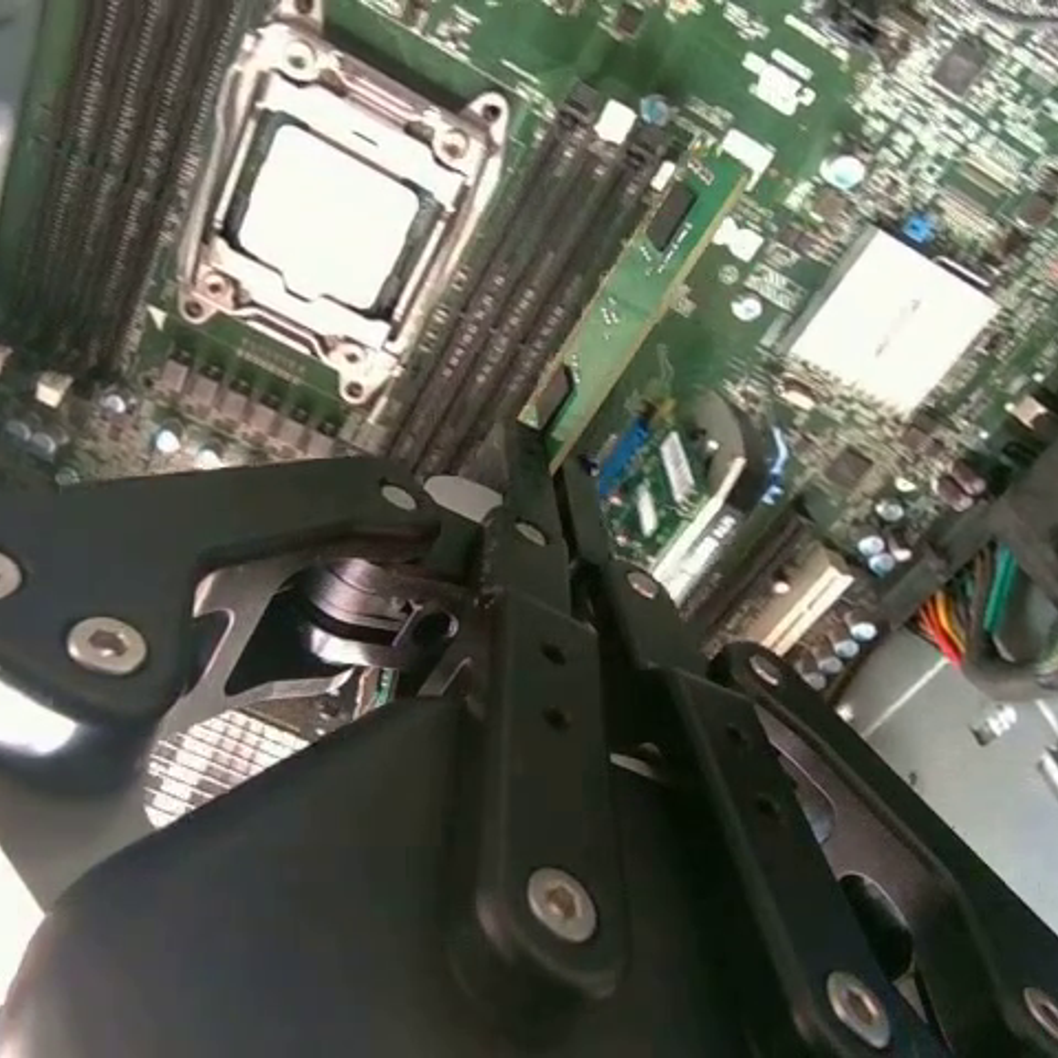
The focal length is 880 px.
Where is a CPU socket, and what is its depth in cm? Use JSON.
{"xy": [347, 192], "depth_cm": 24.6}
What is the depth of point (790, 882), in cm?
7.7
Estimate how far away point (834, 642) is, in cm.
31.5
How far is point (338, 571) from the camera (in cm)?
11.1
